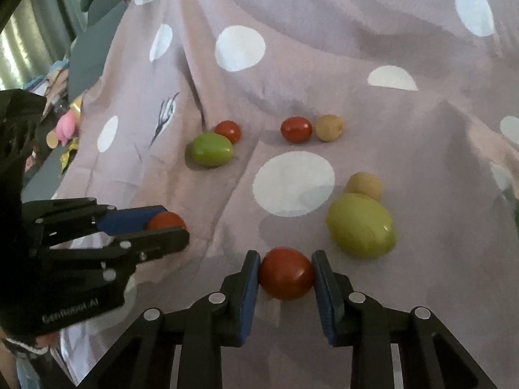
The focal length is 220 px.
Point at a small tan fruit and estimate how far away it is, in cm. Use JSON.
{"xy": [329, 126], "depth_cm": 19.0}
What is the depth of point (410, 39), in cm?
18.4
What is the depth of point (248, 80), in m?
0.226
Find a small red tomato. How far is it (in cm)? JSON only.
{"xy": [296, 129], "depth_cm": 19.8}
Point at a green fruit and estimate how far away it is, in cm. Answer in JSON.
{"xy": [359, 223], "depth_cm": 11.6}
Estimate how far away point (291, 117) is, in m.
0.203
